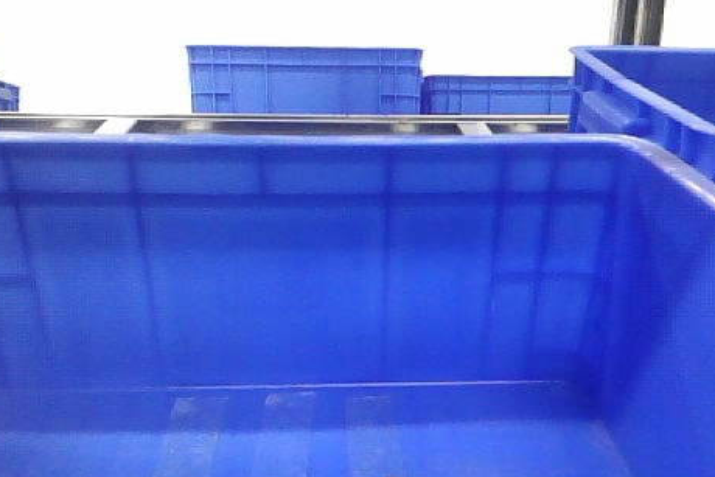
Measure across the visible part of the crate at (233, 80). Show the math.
Real size ≈ 43.1 cm
Edges: (191, 79), (420, 81)
Size in pixels = sqrt((420 - 191)^2 + (81 - 79)^2) = 229 px
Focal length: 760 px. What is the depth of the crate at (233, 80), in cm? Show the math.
Distance = focal length * real size / size in pixels = 760 * 43.1 / 229 = 143.0 cm
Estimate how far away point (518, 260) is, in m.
0.458
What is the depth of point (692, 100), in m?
0.748
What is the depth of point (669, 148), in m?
0.507
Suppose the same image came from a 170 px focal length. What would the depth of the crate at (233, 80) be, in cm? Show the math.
Distance = focal length * real size / size in pixels = 170 * 43.1 / 229 = 32.0 cm
